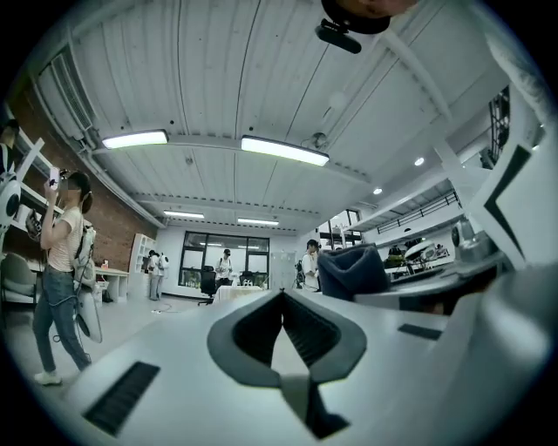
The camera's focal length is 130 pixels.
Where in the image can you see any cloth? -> (352, 272)
